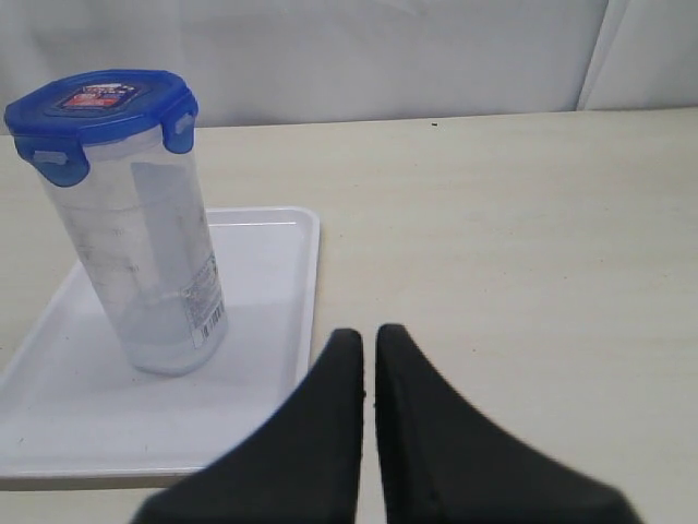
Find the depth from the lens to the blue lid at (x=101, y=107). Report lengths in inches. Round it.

about 10 in

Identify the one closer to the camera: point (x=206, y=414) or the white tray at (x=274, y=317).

point (x=206, y=414)

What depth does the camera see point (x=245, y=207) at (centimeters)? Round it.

about 50 cm

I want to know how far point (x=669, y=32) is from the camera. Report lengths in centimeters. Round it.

about 61 cm

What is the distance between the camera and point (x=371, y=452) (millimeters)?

about 307 mm

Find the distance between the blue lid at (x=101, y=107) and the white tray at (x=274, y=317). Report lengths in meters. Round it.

about 0.20 m

